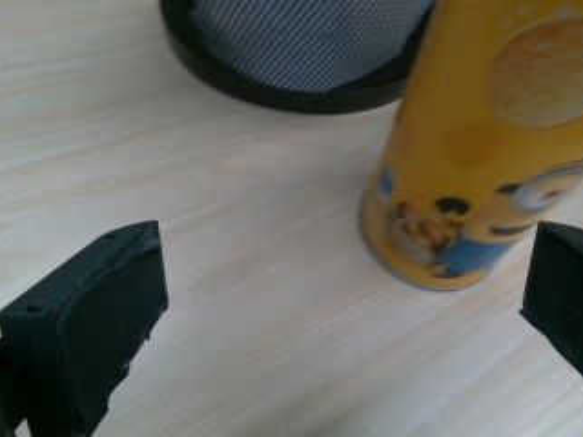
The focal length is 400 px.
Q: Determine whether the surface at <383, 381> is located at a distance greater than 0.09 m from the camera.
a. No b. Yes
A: b.
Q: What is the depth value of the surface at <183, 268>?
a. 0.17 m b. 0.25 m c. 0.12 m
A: a.
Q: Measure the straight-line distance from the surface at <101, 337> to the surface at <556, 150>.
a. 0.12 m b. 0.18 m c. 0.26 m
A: a.
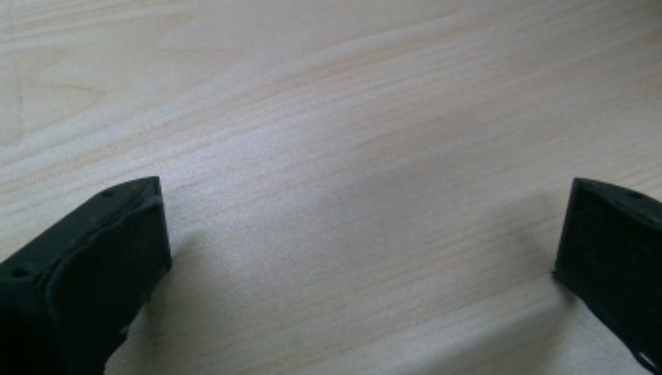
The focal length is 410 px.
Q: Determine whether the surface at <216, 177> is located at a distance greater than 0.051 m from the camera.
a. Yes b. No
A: a.
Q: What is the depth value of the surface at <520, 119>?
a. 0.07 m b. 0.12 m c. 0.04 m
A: b.
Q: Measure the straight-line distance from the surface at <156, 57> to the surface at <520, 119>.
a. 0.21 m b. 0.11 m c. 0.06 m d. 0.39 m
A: b.
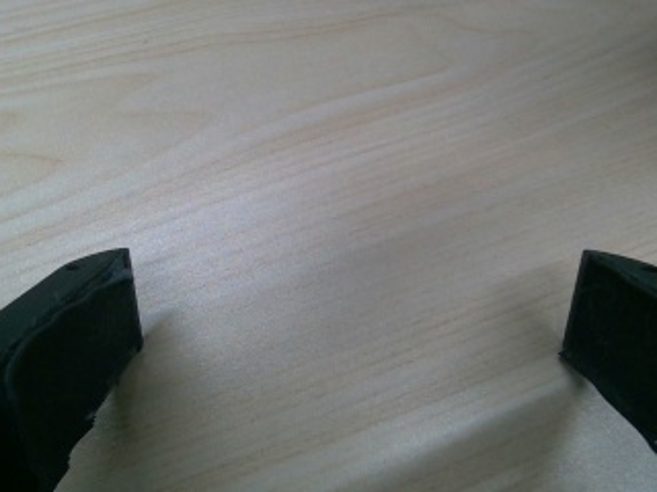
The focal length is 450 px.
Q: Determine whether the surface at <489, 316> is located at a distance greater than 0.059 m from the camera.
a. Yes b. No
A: a.
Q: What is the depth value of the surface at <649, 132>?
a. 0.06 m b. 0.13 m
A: b.
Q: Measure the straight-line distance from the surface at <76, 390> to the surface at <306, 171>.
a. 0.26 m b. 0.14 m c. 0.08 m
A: c.
